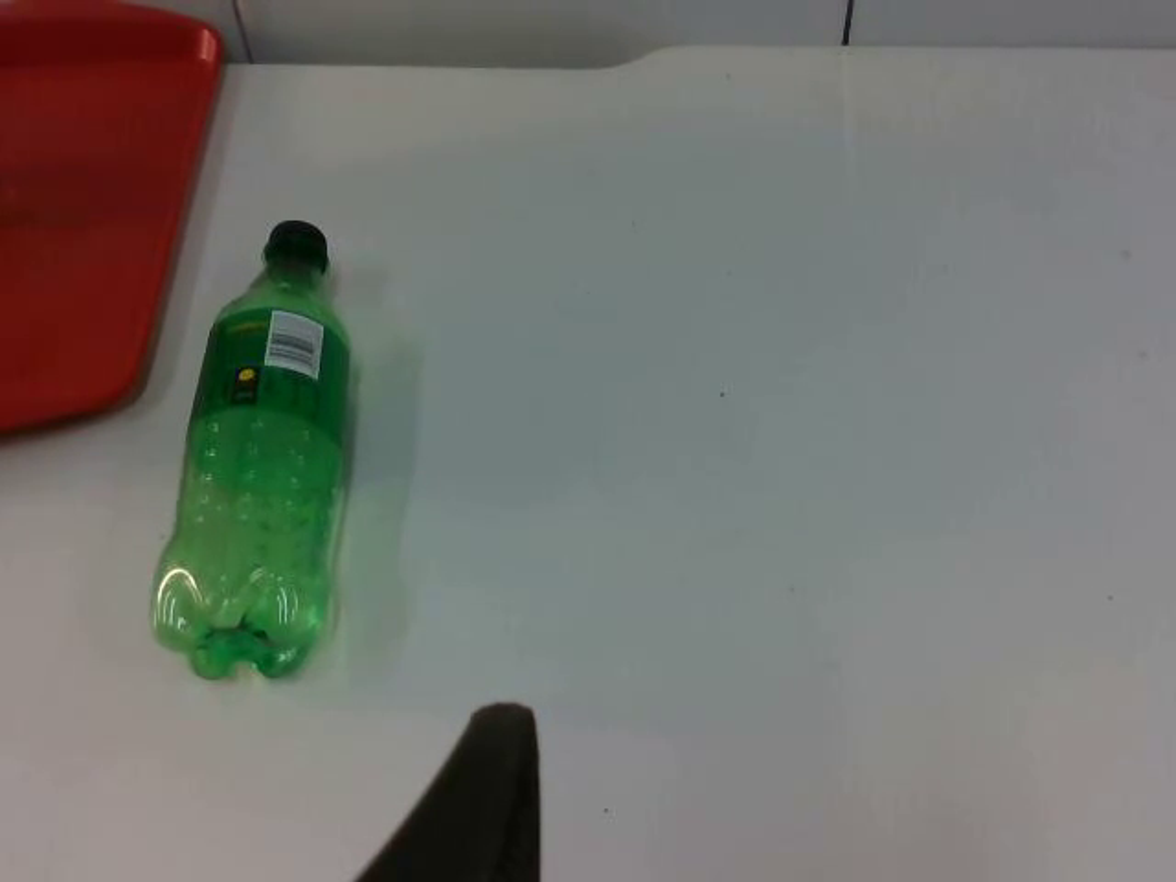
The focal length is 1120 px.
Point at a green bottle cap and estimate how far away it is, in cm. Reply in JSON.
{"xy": [300, 239], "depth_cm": 56.0}
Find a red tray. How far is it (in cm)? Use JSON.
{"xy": [107, 83], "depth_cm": 72.4}
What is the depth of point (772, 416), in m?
0.523
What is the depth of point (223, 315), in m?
0.507
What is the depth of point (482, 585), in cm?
46.9
